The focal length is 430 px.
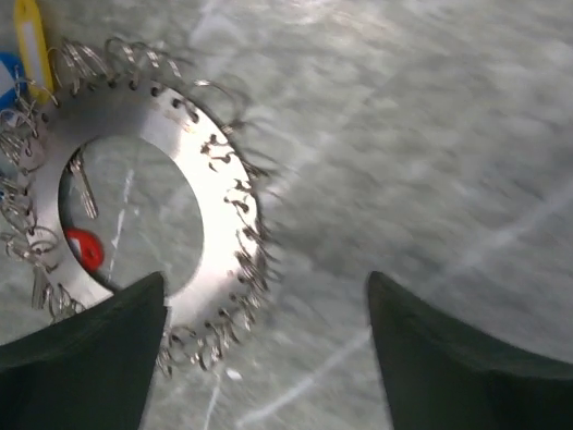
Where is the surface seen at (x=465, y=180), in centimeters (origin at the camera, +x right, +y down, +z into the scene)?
(6.6, -1.3, 16.0)

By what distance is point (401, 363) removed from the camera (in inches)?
4.28

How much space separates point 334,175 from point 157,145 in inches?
3.35

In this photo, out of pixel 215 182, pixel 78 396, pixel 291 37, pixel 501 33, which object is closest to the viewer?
pixel 78 396

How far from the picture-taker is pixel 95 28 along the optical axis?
0.195 m

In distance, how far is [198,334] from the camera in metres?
0.220

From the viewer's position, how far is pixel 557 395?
0.154 ft

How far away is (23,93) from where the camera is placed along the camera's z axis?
0.217 metres

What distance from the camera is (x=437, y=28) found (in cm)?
15.1

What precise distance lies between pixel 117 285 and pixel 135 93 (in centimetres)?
10.3

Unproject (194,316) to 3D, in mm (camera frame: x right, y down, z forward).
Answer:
(-47, 52, 217)

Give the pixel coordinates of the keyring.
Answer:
[227, 204]

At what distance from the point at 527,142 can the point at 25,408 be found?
162 millimetres

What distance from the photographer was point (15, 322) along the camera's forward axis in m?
0.269

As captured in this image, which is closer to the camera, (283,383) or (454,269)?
(454,269)

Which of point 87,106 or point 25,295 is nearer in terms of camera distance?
point 87,106

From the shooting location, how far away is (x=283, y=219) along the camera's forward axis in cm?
18.8
